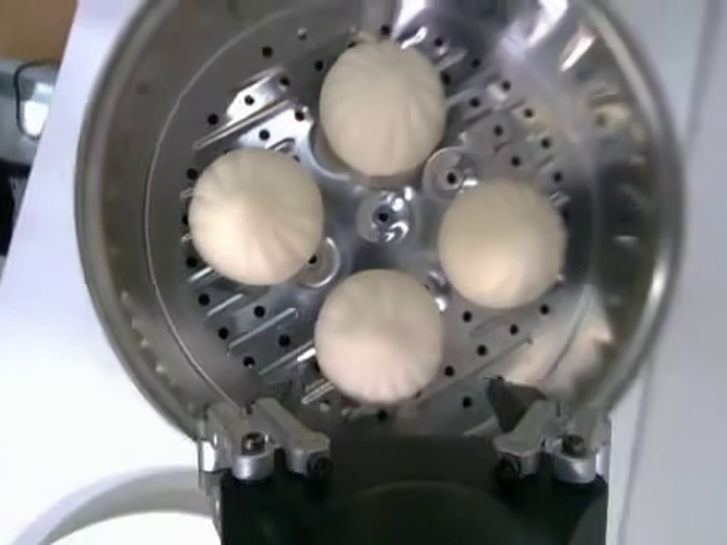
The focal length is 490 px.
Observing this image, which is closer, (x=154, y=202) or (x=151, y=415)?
(x=154, y=202)

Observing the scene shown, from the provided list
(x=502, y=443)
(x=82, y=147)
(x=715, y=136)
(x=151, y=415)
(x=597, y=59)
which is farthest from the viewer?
(x=715, y=136)

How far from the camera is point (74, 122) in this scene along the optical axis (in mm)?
435

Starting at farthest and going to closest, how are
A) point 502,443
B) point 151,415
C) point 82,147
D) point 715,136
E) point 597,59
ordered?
point 715,136 > point 151,415 > point 597,59 > point 82,147 > point 502,443

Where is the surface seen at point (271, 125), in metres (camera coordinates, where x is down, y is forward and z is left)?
(-0.091, 0.300, 0.056)

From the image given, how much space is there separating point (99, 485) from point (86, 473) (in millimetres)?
15

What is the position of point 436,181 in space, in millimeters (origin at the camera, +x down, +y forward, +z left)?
(-57, 304, -46)

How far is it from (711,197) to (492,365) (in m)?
0.333

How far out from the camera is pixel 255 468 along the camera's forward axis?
0.464 feet

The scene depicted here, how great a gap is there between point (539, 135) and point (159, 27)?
0.739 feet

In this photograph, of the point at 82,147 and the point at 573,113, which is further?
the point at 573,113

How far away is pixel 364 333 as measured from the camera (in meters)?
0.250

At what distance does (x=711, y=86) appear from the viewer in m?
0.476

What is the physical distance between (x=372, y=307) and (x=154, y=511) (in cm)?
28.6

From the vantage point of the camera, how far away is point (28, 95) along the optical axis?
96.2 centimetres

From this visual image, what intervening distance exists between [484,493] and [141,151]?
0.247m

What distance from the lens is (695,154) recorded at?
0.472m

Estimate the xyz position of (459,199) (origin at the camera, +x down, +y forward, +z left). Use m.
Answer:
(-0.043, 0.287, -0.057)

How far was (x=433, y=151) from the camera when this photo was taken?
304 millimetres

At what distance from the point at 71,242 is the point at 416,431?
0.339 metres

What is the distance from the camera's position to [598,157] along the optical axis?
11.14 inches

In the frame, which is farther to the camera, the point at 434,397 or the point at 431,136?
the point at 434,397

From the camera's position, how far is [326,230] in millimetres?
301
